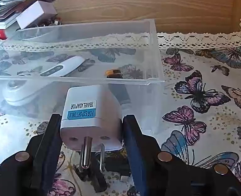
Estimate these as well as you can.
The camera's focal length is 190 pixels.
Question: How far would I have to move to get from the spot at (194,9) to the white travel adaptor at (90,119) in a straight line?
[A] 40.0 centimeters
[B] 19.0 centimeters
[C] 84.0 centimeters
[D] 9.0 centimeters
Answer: A

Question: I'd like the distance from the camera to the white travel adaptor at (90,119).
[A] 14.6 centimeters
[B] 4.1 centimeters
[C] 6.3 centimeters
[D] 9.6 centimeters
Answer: D

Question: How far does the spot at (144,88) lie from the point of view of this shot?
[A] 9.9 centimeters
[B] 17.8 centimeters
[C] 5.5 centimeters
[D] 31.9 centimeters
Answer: B

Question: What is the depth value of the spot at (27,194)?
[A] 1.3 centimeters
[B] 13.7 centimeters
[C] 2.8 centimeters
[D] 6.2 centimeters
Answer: D

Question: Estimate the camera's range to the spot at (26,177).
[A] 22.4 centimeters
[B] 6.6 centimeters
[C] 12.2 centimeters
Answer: B

